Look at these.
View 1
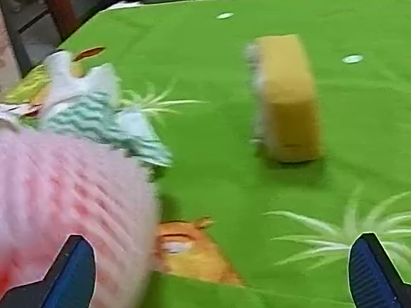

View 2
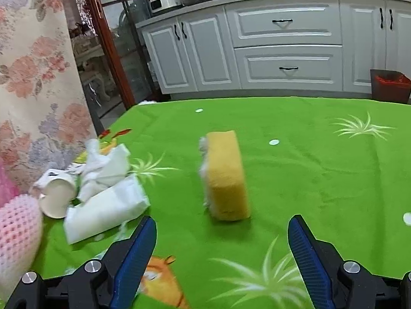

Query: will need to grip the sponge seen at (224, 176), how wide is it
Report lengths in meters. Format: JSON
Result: {"result_m": 0.029}
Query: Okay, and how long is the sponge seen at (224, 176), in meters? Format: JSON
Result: {"result_m": 0.072}
